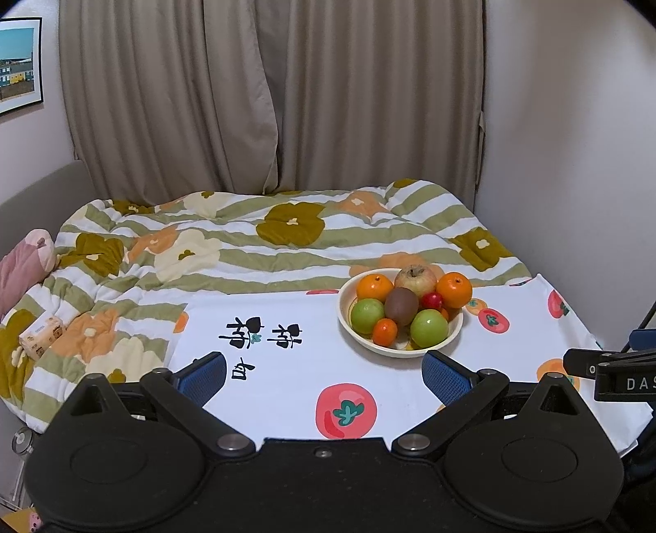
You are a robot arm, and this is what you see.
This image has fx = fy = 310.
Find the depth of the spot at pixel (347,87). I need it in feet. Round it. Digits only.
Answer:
4
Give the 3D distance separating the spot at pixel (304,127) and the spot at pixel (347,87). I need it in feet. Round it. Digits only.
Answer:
1
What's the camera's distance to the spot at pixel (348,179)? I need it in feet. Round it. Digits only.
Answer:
5
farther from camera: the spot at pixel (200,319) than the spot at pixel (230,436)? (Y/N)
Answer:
Y
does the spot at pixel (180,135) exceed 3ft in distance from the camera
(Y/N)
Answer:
Y
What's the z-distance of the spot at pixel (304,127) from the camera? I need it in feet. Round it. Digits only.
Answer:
4
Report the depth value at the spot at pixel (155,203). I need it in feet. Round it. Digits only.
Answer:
5
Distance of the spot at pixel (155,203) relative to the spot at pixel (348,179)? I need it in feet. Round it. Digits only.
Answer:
3
